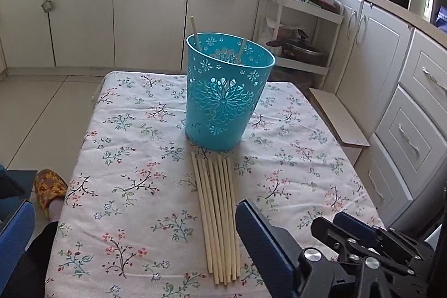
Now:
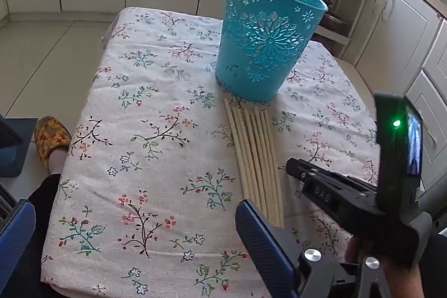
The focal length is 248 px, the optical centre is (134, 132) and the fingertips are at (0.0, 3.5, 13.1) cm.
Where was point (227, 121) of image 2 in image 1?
[192, 171]
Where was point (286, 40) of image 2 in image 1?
[237, 98]
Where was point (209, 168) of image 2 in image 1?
[175, 210]
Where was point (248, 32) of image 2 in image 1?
[204, 96]
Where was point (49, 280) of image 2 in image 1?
[51, 296]
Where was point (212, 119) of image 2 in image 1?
[180, 170]
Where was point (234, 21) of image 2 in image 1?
[193, 87]
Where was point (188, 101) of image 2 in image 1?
[160, 157]
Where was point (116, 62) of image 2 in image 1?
[101, 126]
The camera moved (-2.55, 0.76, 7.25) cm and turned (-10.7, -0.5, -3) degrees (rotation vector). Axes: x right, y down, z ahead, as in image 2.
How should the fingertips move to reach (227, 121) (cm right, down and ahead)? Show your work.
In image 1: (192, 171)
Lens distortion: too large to triangulate
Depth by eye: about 28.6 cm
Right of the camera: about 11.2 cm
Down from the camera: about -1.3 cm
Offset = (right, down, depth) - fingertips = (11.2, -1.3, 28.6) - (0.0, 3.5, 13.1) = (11.2, -4.8, 15.5) cm
Is that point where the fingertips would close? no
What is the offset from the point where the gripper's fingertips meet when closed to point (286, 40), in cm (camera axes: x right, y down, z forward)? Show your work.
In image 1: (237, 98)
Lens distortion: too large to triangulate
Depth by eye: about 22.3 cm
Right of the camera: about 16.8 cm
Down from the camera: about -10.2 cm
Offset = (right, down, depth) - fingertips = (16.8, -10.2, 22.3) - (0.0, 3.5, 13.1) = (16.8, -13.7, 9.2) cm
Is that point where the fingertips would close? no
